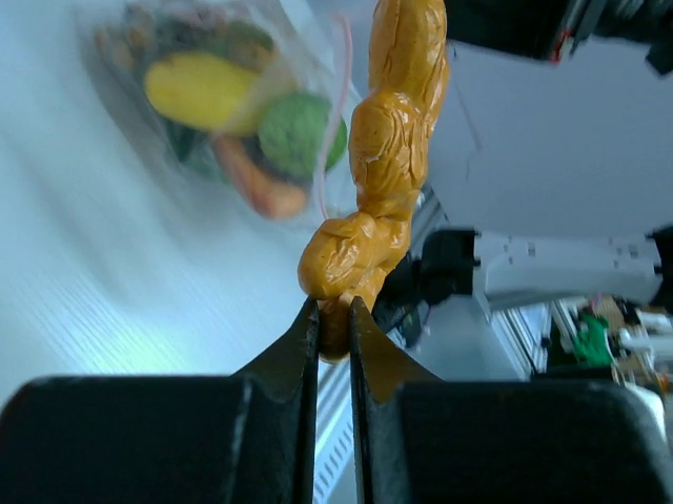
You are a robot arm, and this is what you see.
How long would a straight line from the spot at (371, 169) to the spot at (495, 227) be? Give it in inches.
29.5 inches

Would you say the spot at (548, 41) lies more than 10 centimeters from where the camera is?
Yes

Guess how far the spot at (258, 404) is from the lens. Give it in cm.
4.2 centimeters

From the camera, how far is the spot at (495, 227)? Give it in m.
0.824 meters

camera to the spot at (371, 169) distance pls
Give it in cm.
13.8 centimeters

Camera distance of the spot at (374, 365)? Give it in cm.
8.5 centimeters

